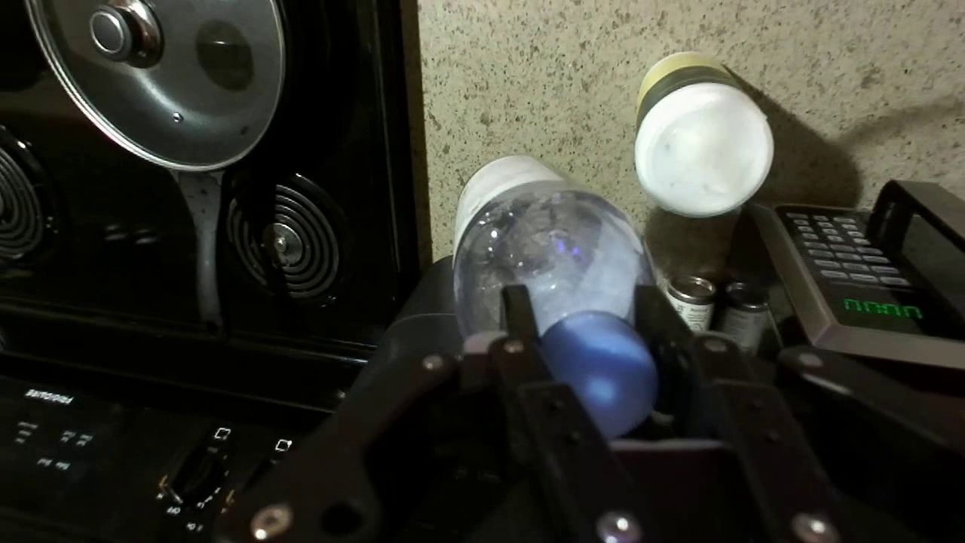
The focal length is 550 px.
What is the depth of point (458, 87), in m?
0.582
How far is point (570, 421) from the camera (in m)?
0.093
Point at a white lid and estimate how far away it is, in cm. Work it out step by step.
Position in the image: (705, 140)
Endpoints: (704, 83), (704, 216)
Apparent size = 216 − 83 = 133 px
Real size ≈ 8.5 cm
Distance = focal length × real size ÷ apparent size = 550 × 8.5 ÷ 133 = 35.2 cm
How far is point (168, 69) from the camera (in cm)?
56.8
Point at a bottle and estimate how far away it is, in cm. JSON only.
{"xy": [547, 238], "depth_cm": 19.2}
